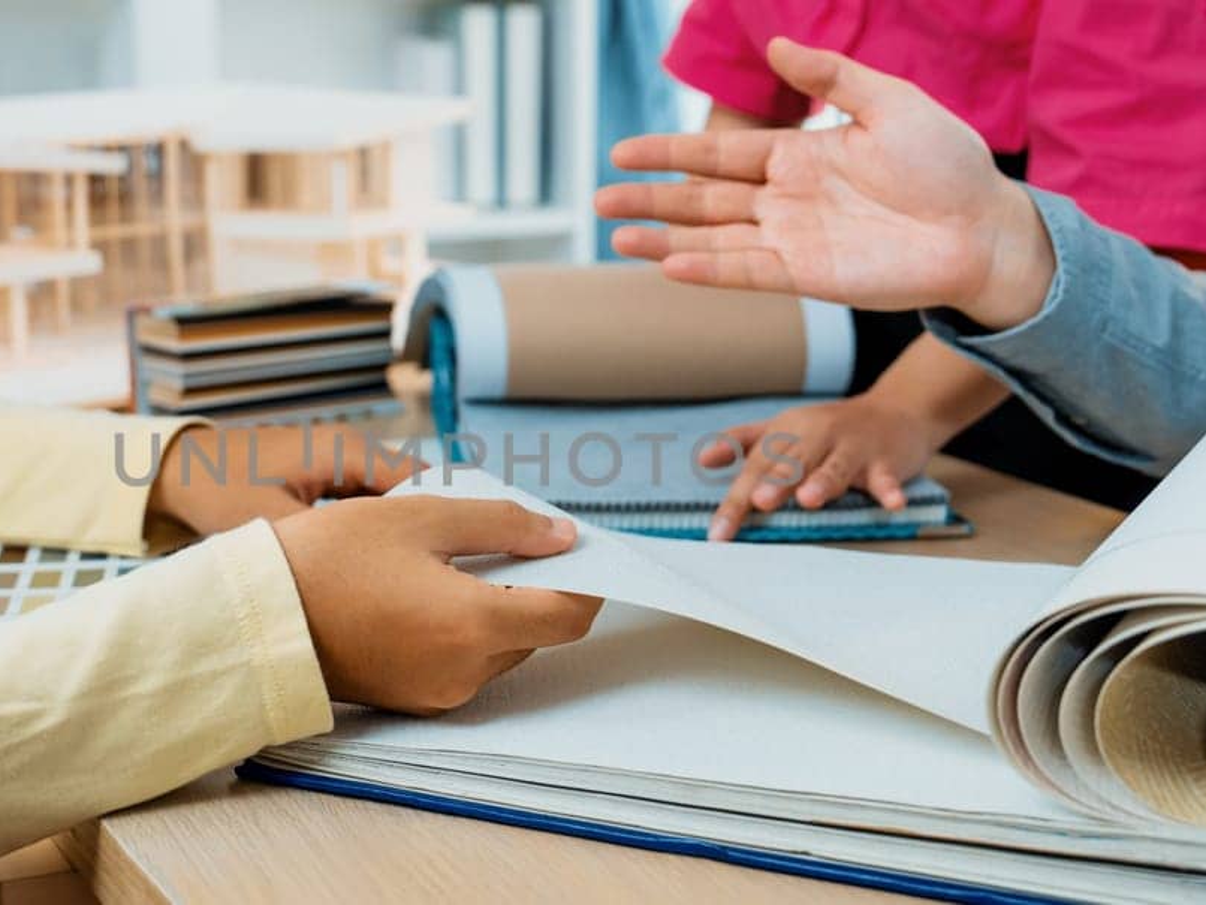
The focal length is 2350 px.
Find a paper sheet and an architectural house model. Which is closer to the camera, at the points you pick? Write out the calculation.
Paper sheet: at (804, 599), depth ≈ 96.3 cm
Architectural house model: at (65, 210), depth ≈ 176.6 cm
Depths: 96.3 < 176.6
Closer: paper sheet
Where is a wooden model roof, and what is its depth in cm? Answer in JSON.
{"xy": [78, 123], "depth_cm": 184.7}
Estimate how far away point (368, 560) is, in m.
0.902
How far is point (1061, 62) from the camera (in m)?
1.358
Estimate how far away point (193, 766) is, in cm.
86.8
